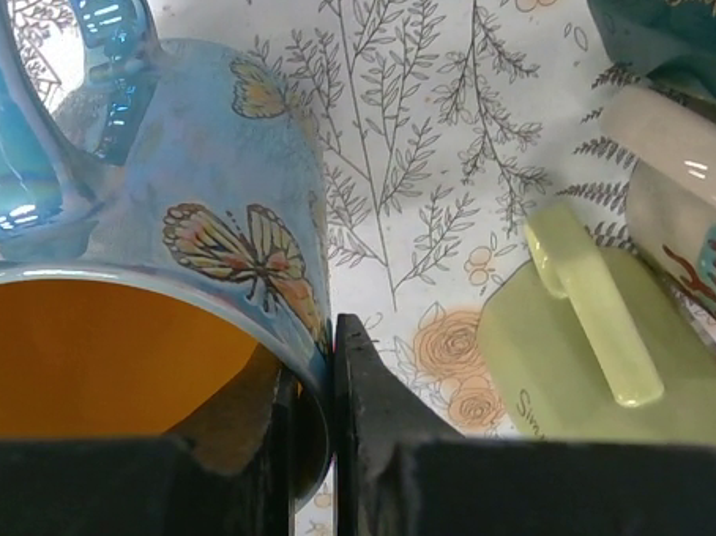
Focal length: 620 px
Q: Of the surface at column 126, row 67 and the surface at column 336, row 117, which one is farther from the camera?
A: The surface at column 336, row 117 sits farther back.
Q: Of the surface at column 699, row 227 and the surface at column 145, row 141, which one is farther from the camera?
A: The surface at column 699, row 227 sits farther back.
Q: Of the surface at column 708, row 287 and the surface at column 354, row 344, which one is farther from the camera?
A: The surface at column 708, row 287 sits farther back.
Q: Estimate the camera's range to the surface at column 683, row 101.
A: It's 18.9 centimetres away.
